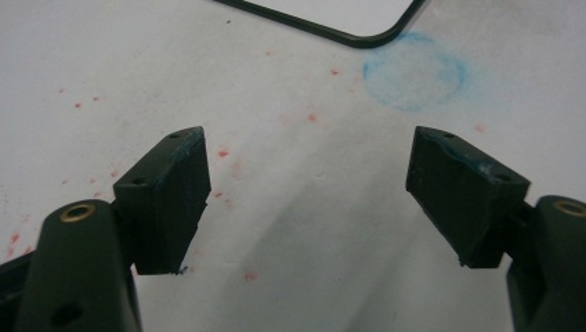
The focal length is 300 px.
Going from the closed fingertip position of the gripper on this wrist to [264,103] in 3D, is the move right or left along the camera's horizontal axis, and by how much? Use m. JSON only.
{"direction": "left", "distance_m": 0.019}

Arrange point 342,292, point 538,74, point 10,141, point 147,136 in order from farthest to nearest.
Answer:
1. point 10,141
2. point 147,136
3. point 538,74
4. point 342,292

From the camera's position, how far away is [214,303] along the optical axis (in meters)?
0.112

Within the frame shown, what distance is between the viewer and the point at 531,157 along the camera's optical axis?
113 mm

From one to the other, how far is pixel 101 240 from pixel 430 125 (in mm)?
122

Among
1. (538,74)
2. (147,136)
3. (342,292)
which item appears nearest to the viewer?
(342,292)

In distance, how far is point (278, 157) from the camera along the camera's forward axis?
135 millimetres

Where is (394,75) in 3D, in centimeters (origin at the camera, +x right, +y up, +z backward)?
(4.8, 4.3, -14.3)

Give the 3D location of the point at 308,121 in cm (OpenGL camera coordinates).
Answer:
(0.7, 2.1, -14.1)

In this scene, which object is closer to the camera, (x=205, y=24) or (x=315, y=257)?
(x=315, y=257)

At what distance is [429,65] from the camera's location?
0.463 feet

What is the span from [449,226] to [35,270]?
0.097m

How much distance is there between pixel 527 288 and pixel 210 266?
101 mm

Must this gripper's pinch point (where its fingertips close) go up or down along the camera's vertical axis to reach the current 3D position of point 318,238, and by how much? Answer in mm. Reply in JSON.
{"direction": "down", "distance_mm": 32}

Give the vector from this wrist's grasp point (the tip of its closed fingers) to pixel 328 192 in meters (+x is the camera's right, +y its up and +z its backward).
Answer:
(0.010, -0.016, -0.015)

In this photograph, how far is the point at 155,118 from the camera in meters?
0.163

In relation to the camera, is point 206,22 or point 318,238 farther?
point 206,22

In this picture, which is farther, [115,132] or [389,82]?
[115,132]

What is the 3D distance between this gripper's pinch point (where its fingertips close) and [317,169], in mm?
23

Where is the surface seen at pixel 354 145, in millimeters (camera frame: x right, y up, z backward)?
(27, 9, -130)

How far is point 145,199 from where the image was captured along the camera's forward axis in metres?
0.071

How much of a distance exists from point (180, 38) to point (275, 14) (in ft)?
0.210

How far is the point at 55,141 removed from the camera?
0.171m

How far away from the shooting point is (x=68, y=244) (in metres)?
0.061

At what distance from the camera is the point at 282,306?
10.7 centimetres

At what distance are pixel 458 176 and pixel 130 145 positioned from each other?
5.97 inches

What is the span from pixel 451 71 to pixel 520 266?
0.320 ft
